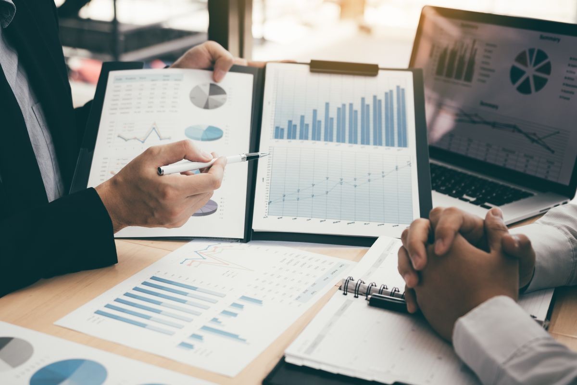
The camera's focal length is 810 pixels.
Looking at the printed report page at column 337, row 153, how wide is it?
=> approx. 21.7 cm
Tell me which is bigger: the notebook page at column 391, row 278 or the clipboard.
=> the clipboard
Which would be longer on a tape measure, the silver and white pen or the open binder?
=> the open binder
Which has the larger distance to the camera, the silver and white pen or the open binder?
=> the open binder
The printed report page at column 337, row 153 or the notebook page at column 391, row 278: which one is nearer the camera?
=> the notebook page
